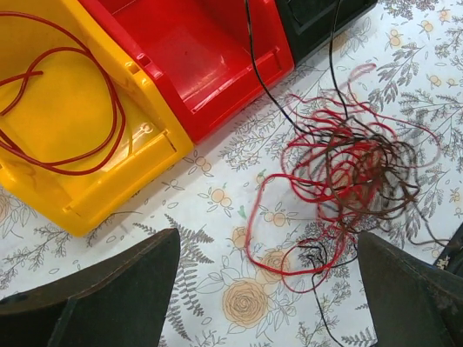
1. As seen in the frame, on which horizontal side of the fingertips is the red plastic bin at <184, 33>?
left
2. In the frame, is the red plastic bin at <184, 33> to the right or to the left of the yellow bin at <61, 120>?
right
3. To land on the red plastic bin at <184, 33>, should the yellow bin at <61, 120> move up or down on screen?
up
